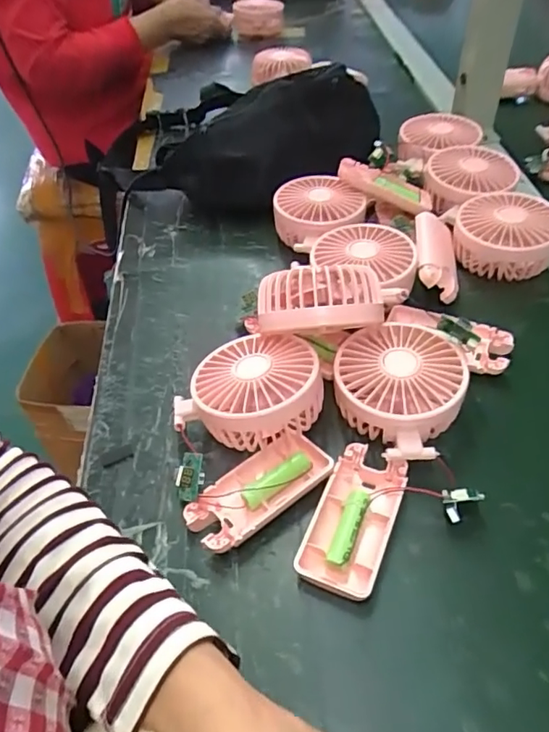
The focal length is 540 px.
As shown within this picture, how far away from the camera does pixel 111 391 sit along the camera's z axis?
43.0 cm

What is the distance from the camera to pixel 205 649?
225mm

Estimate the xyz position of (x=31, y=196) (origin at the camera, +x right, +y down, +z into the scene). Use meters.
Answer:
(-0.453, -0.315, 1.010)

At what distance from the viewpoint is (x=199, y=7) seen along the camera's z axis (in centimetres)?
82.7

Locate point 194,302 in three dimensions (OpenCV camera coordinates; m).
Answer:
(-0.073, -0.058, 0.493)

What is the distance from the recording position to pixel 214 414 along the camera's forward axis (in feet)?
1.140

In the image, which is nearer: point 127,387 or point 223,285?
point 127,387

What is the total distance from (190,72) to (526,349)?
0.667m

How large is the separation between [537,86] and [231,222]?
0.477m

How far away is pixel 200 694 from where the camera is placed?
0.209 meters

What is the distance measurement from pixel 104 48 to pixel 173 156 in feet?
1.225

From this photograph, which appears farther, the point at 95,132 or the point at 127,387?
the point at 95,132

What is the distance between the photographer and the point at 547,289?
0.470 m

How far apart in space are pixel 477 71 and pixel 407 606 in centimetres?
57.8

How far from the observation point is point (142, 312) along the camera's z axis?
0.490 m

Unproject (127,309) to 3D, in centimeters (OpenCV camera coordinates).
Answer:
(-13.5, -5.2, 49.6)

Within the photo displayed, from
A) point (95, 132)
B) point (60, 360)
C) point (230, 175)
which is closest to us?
point (230, 175)

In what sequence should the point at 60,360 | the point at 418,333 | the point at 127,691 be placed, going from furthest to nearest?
the point at 60,360, the point at 418,333, the point at 127,691

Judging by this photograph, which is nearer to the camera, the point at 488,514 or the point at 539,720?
the point at 539,720

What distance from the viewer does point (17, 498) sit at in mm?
277

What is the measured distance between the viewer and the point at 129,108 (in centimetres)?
91.7

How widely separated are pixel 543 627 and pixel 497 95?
0.592 m

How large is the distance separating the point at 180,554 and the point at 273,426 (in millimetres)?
97
